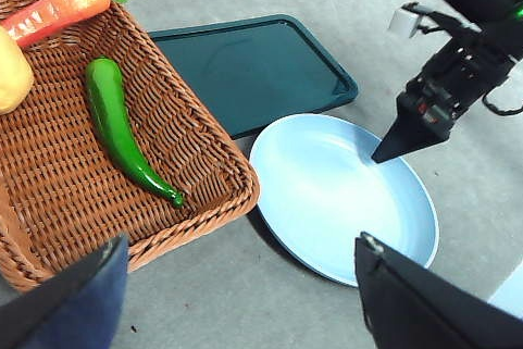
Moving sideways at a steady speed, the dark green pepper at pixel (117,124) would exit the picture quickest by heading which way, right or left?
Answer:
left
Should a rope on the dark green pepper at pixel (117,124) be pulled leftwards to centre it in the frame?
Answer:
no
Which word, left or right, makes 'the carrot is not to the ___ of the gripper' false from the camera's view?
Answer:
left
For someone standing in front of the camera and facing it, is the carrot to their right or left?
Answer:
right
If the image is read out row by row starting from the top, is the carrot reached before the dark green pepper at pixel (117,124)?
Answer:
yes
